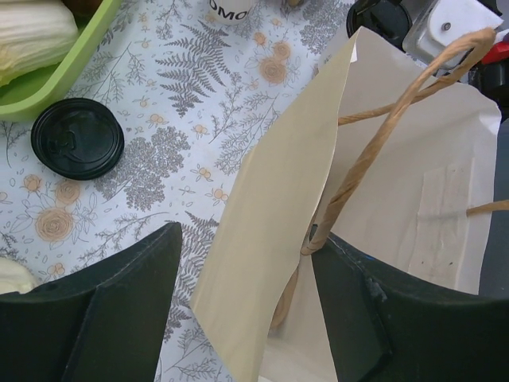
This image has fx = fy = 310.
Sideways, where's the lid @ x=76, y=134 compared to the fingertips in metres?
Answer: left 0.198
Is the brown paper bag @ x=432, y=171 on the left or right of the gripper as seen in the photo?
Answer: right
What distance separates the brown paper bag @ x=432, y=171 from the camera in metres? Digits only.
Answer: 0.232
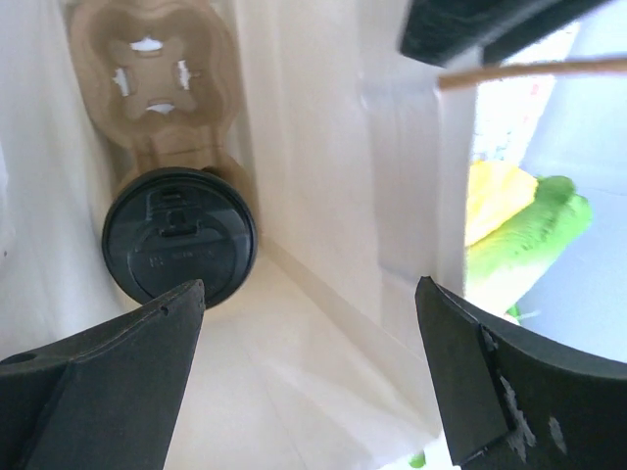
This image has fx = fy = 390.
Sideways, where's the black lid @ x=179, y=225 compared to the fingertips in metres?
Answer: left 0.075
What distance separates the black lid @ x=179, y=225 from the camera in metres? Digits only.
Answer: 0.219
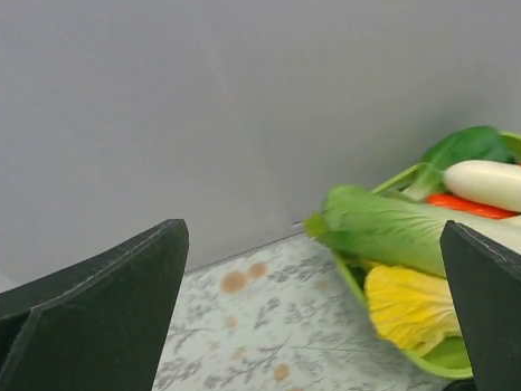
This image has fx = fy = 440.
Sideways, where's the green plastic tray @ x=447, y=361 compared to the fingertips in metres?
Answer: right 0.148
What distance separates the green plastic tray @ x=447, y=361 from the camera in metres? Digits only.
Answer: 0.497
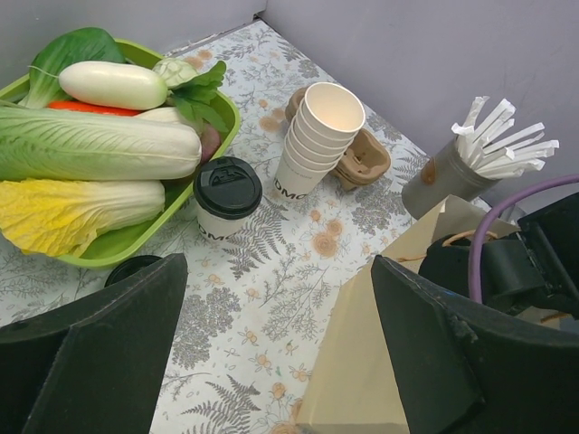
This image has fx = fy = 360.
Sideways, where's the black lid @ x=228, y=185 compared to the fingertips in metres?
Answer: left 0.069
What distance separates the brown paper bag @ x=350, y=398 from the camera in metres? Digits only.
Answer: 0.352
